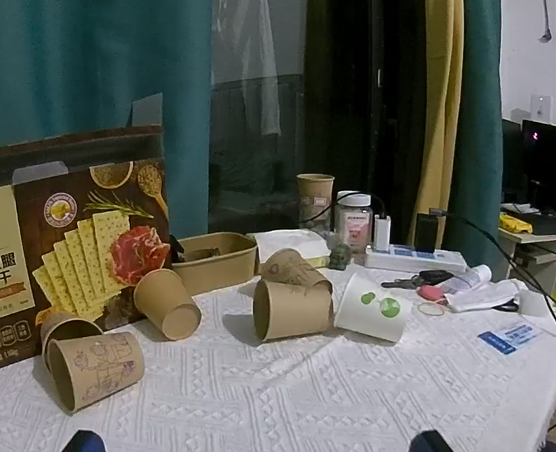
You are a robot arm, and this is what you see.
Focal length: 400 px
Judging from the image, how far is the point at x=515, y=311 from the brown cracker box at pixel x=39, y=250?
Answer:
~69.0 centimeters
What's the depth of the point at x=286, y=263 in this frame?
Answer:
~56.4 centimeters
Given the brown tray and the point at x=405, y=153, return the one closer to the camera.
Answer:
the brown tray
